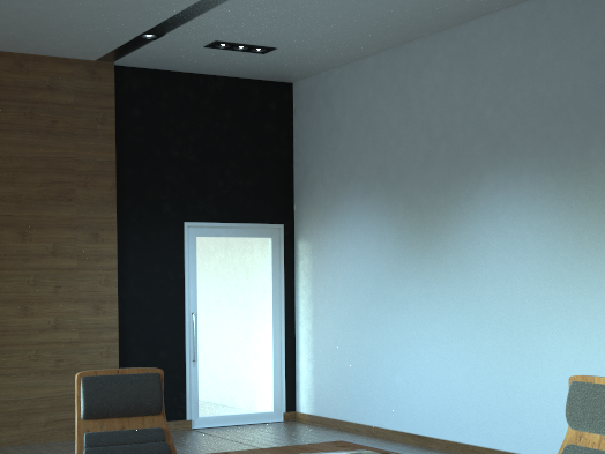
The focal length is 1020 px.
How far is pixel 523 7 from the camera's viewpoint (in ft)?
27.8

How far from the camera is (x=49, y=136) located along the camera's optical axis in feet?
32.2

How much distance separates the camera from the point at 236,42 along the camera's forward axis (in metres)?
9.52

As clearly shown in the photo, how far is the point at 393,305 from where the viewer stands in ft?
32.1

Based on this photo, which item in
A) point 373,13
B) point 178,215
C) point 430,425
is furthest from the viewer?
point 178,215

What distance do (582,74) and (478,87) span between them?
1.14 metres

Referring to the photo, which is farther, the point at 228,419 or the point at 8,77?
the point at 228,419

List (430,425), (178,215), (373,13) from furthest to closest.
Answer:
(178,215)
(430,425)
(373,13)

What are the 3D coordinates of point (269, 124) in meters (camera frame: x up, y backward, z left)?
(1.11, -11.24, 0.36)

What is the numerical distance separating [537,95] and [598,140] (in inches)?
29.5

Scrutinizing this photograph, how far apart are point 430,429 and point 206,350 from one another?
2658mm

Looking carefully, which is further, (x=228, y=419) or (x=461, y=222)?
(x=228, y=419)

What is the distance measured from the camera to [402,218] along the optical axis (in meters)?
9.71

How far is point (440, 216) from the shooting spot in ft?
30.3

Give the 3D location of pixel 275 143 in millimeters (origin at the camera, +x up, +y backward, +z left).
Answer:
(897, -11265, 301)

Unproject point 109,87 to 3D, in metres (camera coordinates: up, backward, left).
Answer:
(1.38, -10.17, 1.91)

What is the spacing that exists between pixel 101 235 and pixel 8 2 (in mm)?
2702

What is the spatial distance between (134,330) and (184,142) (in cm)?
202

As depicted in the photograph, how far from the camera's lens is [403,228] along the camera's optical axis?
9688 millimetres

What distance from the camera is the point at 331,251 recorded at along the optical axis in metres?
10.7

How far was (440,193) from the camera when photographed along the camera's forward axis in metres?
9.25

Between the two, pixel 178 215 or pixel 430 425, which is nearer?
pixel 430 425

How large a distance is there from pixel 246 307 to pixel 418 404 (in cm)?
242
